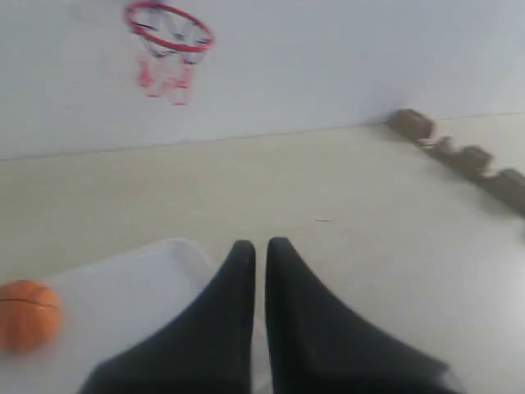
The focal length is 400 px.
Projected onto the approach axis, the distance from the fingertips to the orange ball comes to 18.0 cm.
The lateral move that lines the hand up with the orange ball is 19.8 cm to the left.
